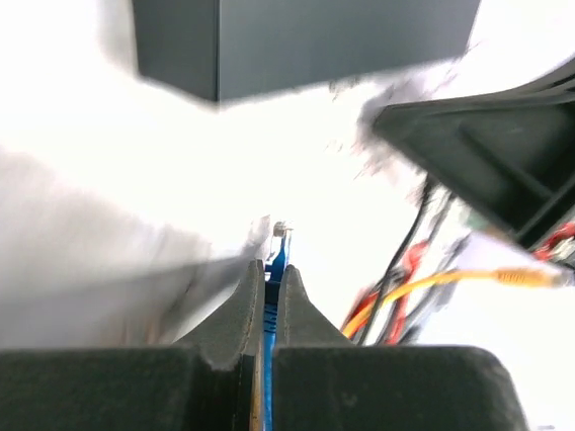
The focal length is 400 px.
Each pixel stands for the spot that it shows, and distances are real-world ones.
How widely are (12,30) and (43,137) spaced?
1.8 cm

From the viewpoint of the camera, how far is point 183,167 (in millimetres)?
107

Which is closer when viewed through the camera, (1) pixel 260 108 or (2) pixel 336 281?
(1) pixel 260 108

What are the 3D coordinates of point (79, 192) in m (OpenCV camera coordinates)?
(-0.045, -0.005, 0.087)

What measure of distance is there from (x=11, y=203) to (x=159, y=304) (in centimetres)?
5.5

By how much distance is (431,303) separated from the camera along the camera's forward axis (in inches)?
24.57

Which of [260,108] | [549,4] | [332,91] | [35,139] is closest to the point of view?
[35,139]

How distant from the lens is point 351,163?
0.623 feet

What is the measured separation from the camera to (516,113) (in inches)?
6.48

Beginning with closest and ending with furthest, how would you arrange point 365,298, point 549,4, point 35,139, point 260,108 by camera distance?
point 35,139, point 260,108, point 365,298, point 549,4

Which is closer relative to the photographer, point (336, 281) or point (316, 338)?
point (316, 338)

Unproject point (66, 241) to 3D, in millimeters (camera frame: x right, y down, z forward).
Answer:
(-49, 6, 89)

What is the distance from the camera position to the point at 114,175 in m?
0.092

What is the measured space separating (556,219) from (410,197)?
13.6cm

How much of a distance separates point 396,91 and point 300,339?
155 millimetres

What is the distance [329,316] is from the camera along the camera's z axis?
255 millimetres

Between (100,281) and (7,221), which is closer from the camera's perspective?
(7,221)

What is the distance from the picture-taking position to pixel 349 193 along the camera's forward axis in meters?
0.202

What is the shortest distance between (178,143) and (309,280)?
0.402ft

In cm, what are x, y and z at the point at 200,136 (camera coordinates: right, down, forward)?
(-2.3, -2.1, 10.8)

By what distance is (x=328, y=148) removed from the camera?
16.6cm

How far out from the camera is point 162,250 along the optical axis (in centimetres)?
11.3
